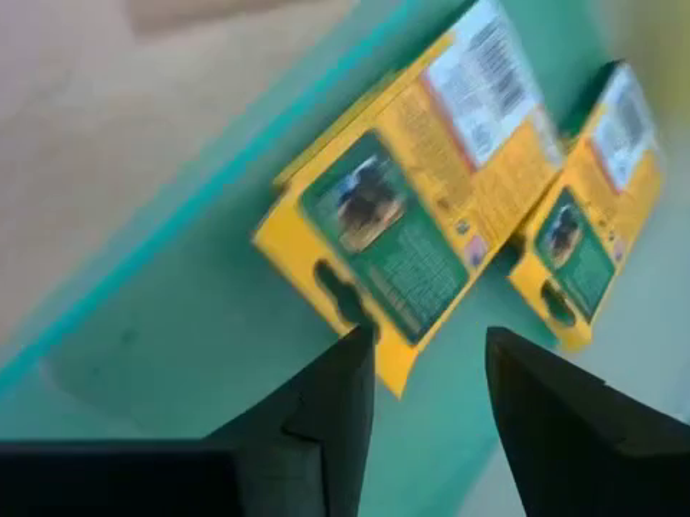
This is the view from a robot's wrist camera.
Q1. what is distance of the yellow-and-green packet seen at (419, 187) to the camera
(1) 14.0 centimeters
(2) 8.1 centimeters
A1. 1

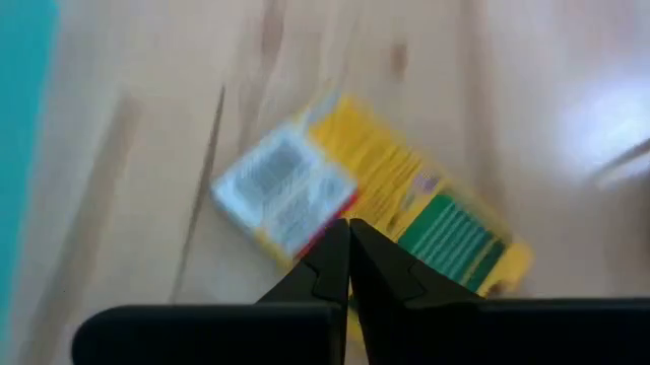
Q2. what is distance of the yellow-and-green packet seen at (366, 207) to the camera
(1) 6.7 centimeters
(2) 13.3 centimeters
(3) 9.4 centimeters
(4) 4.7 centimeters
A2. 2

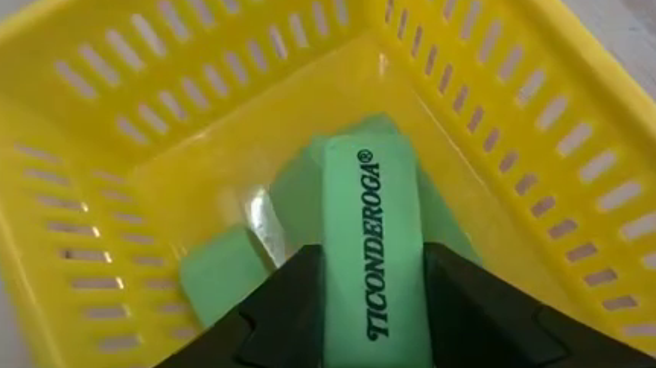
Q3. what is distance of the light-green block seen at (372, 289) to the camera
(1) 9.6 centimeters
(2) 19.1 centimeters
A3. 1

